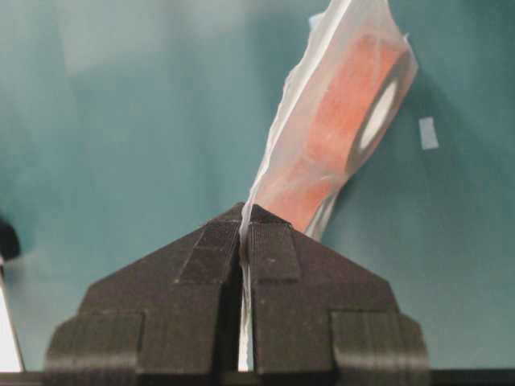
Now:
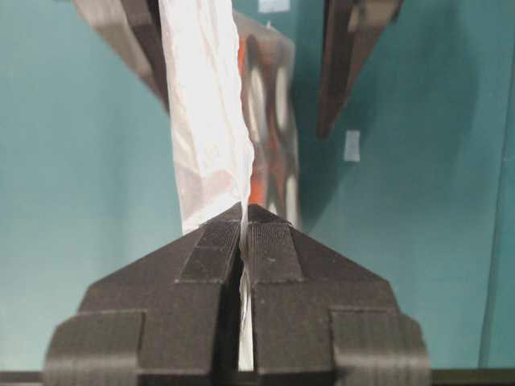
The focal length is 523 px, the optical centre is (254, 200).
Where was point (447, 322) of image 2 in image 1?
out of view
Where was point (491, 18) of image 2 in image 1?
out of view
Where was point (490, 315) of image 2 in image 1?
out of view
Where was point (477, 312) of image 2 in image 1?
out of view
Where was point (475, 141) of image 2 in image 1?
out of view
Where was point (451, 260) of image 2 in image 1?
out of view
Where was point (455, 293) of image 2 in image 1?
out of view
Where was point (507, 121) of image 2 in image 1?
out of view
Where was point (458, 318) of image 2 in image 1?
out of view
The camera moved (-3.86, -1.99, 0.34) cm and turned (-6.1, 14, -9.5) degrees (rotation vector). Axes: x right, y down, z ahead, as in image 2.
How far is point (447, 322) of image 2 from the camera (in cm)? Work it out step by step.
Same point in image 1: out of view, so can't triangulate
Estimated depth ≈ 26.9 cm
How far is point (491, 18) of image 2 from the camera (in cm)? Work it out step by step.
Same point in image 1: out of view, so can't triangulate
Estimated depth ≈ 23.3 cm
